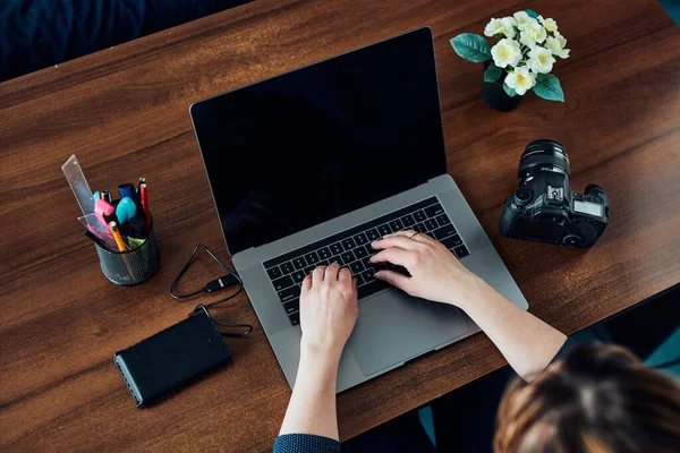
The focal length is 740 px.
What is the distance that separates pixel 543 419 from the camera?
847 millimetres

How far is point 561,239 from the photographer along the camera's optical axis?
1188mm

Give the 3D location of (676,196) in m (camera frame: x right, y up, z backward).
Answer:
(0.57, 0.05, -1.25)

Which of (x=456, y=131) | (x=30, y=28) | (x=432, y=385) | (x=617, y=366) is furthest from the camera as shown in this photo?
(x=30, y=28)

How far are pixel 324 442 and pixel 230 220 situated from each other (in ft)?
1.19

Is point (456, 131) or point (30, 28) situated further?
point (30, 28)

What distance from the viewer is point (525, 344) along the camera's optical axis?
108 centimetres

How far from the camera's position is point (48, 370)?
1078 millimetres

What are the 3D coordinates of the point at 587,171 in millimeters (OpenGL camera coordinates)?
(427, 95, -1270)

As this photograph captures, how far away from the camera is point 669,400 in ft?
2.72

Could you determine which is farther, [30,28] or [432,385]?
[30,28]

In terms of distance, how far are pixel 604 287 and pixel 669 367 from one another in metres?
0.86

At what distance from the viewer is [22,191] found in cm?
123

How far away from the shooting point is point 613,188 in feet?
4.11

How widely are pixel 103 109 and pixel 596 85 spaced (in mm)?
896

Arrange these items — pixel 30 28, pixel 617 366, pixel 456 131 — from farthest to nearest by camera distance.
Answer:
1. pixel 30 28
2. pixel 456 131
3. pixel 617 366

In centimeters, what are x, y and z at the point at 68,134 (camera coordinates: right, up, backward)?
(-47, 16, -128)

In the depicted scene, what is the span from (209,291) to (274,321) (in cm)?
12

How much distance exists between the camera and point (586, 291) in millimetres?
1158

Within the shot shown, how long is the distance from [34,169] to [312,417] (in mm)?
643

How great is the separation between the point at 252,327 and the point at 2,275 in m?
0.40

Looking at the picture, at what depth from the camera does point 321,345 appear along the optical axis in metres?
1.07
